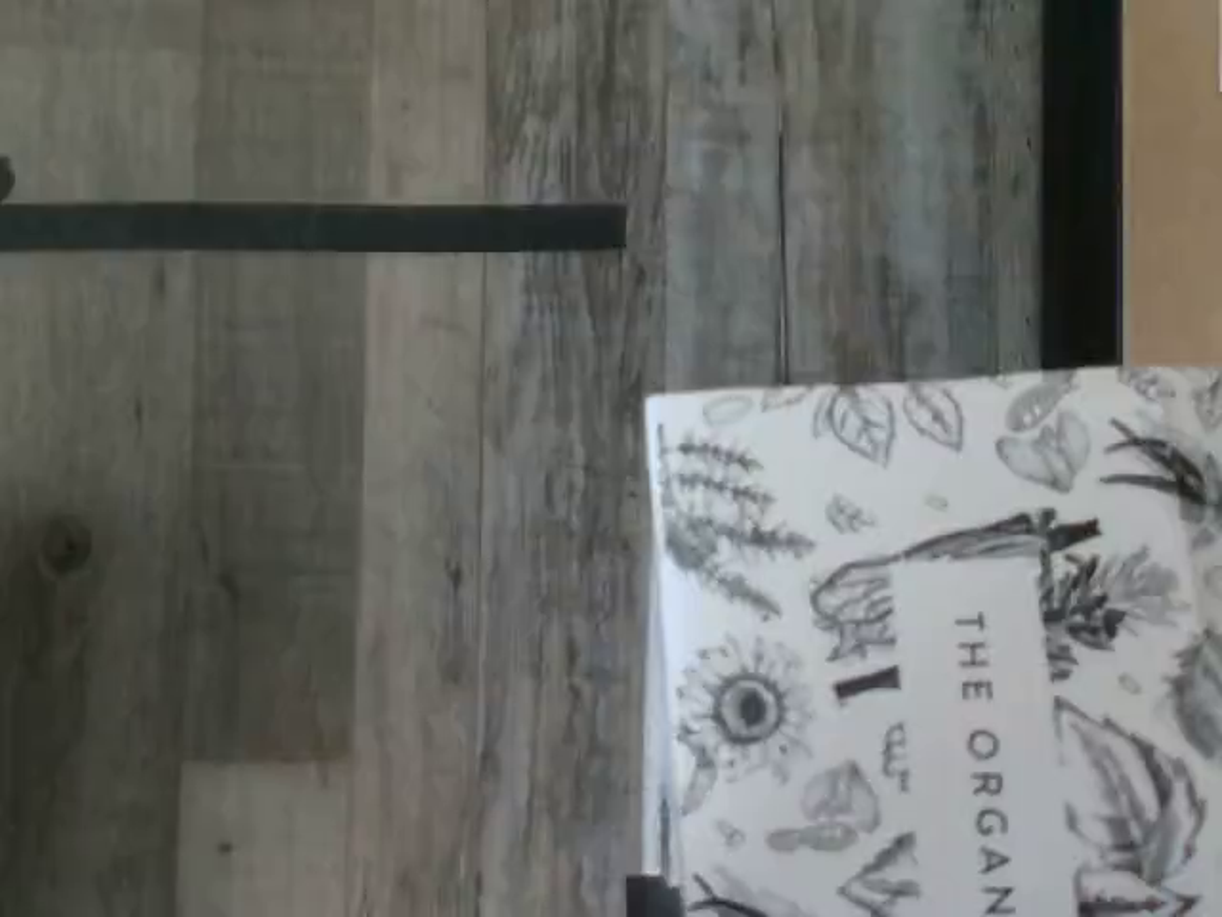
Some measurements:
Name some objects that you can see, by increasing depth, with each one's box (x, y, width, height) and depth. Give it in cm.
1. black tape strip: [1041, 0, 84, 369]; 44.6 cm
2. black tape strip: [0, 203, 626, 51]; 45.3 cm

